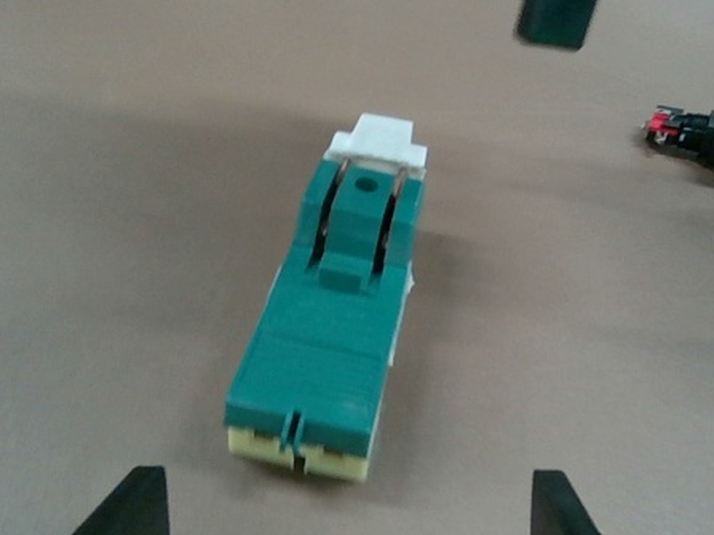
### Along the viewing direction, how far away is the spot at [47, 288]? Roughly is fine. Use a full sentence.
By my estimate, the spot at [47, 288] is 24 cm from the camera.

### Depth of the spot at [572, 114] from the viewer? Roughly is fine. Use a full sentence.
The spot at [572, 114] lies at roughly 38 cm from the camera.

### How far from the camera would you say the spot at [682, 8] is? Roughly is fine. Use a full sentence.
The spot at [682, 8] lies at roughly 56 cm from the camera.

### Given the spot at [99, 457] and the spot at [433, 115], return the one closer to the camera. Use a full sentence.
In the depth comparison of the spot at [99, 457] and the spot at [433, 115], the closer one is the spot at [99, 457].

### Depth to the spot at [569, 406], please. Roughly is fine. Use a full sentence.
Measured from the camera, the spot at [569, 406] is 22 cm away.

### Say how far the spot at [682, 8] is from the spot at [433, 115]. Roughly is fine. Use a full sentence.
The distance of the spot at [682, 8] from the spot at [433, 115] is about 36 cm.

### i need the depth for the spot at [711, 358]
Roughly is fine. Use a full sentence.
Seen from the camera, the spot at [711, 358] lies at a depth of 24 cm.

